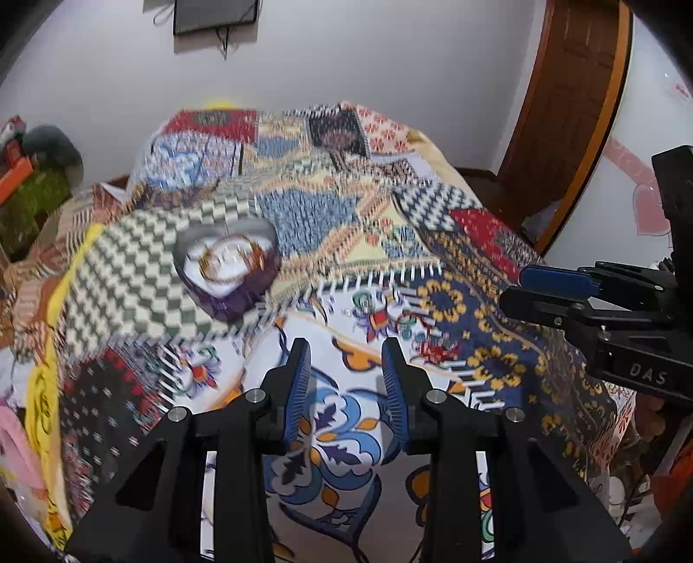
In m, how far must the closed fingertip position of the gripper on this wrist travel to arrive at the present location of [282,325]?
0.066

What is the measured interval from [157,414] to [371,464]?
0.141 meters

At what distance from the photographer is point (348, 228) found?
0.256 meters

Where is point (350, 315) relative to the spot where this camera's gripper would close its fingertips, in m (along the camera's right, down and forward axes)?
(0.003, -0.010, 0.055)

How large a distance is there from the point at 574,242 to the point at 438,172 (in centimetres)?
88.5

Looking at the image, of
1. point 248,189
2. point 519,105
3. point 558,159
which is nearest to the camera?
point 248,189

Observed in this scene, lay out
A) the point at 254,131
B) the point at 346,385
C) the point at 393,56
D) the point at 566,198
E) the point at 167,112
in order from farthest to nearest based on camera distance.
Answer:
the point at 393,56
the point at 167,112
the point at 566,198
the point at 254,131
the point at 346,385

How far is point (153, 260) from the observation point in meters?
0.221

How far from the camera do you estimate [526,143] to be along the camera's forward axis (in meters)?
1.482

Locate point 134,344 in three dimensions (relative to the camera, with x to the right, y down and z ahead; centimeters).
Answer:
(-16.9, 5.2, 15.6)

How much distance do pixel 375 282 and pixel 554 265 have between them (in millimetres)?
1273

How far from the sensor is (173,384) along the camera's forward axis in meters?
0.151

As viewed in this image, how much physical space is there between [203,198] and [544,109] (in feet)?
7.066

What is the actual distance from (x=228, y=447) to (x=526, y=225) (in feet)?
6.001

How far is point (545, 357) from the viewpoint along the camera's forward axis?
0.150 m

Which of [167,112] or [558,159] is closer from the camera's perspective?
[167,112]

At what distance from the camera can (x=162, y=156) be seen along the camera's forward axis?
38.7 centimetres

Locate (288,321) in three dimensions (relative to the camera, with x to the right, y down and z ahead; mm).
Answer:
(-41, 29, 181)

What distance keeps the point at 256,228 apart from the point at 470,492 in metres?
0.246

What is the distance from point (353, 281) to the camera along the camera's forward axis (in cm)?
20.7

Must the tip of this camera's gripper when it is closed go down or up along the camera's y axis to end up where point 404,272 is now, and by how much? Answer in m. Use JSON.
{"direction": "up", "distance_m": 0.040}

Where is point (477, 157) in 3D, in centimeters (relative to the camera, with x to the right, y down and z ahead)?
(105.8, -99.2, 182.5)

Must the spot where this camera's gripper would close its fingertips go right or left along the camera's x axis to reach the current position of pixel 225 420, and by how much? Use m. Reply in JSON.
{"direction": "left", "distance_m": 0.036}

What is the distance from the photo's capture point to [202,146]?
0.452 metres

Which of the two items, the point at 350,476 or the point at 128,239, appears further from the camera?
the point at 128,239

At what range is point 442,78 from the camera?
4.063 ft

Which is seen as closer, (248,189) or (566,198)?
(248,189)
